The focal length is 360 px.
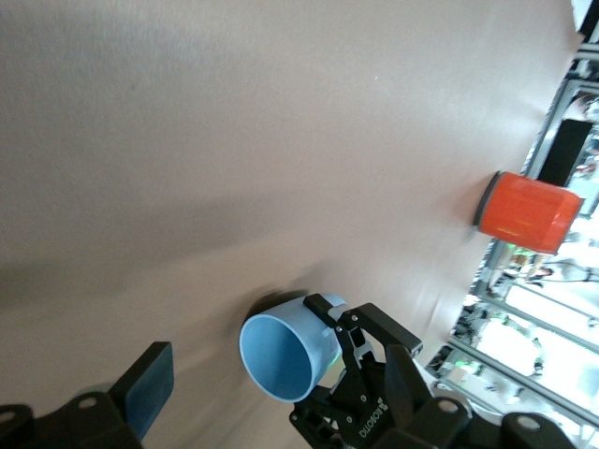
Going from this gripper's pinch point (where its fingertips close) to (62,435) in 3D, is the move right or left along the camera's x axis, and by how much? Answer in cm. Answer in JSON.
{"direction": "left", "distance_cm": 5.5}

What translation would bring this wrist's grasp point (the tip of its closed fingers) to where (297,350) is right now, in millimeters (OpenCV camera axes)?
(5, 59, 196)

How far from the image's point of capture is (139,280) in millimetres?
223

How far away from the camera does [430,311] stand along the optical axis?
1.023 m

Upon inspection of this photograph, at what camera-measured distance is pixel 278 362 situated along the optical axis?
352 millimetres

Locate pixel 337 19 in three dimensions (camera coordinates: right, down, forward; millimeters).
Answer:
(26, -158, 271)

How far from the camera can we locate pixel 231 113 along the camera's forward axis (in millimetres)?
229

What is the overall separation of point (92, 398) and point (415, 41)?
405 millimetres

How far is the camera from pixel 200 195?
23.5cm

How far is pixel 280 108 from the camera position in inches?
10.27

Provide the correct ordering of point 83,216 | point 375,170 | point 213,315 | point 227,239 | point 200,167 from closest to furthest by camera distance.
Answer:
point 83,216 < point 200,167 < point 227,239 < point 213,315 < point 375,170

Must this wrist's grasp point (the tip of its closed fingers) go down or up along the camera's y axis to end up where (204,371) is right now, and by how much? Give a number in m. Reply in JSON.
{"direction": "down", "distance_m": 0.061}

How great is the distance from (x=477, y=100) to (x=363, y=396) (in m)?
0.543

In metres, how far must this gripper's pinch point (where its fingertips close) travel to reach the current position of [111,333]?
0.121

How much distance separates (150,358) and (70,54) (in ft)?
0.427

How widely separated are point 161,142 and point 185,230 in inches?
2.40

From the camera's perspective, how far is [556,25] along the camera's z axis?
34.75 inches

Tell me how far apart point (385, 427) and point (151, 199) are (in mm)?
248

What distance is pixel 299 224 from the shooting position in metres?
0.336

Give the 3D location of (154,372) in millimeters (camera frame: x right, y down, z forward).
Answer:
(-54, 53, 133)

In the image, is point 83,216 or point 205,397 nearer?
point 83,216

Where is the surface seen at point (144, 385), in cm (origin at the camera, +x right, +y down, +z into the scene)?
(-5.4, 5.4, 12.4)

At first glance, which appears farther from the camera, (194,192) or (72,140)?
(194,192)

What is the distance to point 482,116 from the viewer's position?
2.230ft

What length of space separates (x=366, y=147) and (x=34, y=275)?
304 mm

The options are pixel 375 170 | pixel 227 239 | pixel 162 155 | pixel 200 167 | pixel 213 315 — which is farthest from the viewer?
pixel 375 170

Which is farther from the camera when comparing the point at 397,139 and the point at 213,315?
the point at 397,139
